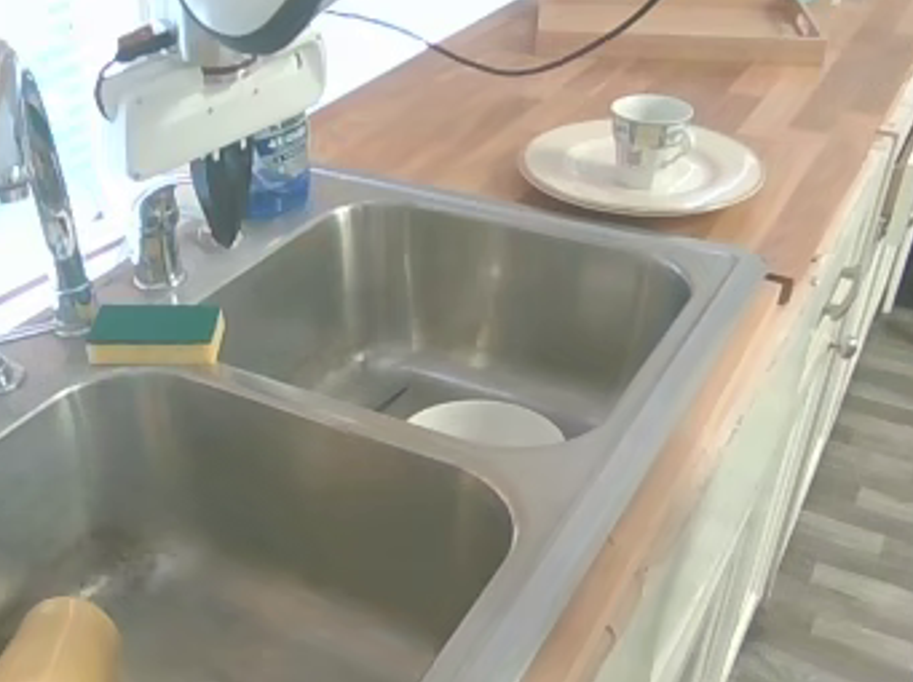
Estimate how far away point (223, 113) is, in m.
0.80
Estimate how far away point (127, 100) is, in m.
0.73
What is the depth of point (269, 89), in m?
0.82
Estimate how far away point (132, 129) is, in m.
0.75
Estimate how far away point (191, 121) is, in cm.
78.1
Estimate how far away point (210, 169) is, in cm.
82.7
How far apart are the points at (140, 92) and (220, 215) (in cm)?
14.7
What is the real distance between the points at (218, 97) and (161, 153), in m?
0.06
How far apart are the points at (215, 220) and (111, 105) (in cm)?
15.4
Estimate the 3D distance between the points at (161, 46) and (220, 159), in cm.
10.9
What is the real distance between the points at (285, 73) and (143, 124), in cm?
13.4
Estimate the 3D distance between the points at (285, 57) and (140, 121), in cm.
13.9
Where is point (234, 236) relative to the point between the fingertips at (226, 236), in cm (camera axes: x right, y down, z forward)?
0.8, 0.1, -0.8
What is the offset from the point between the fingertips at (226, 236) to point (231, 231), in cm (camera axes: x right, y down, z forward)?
0.6, -0.2, -1.5
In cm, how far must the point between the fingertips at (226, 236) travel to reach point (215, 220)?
2.6
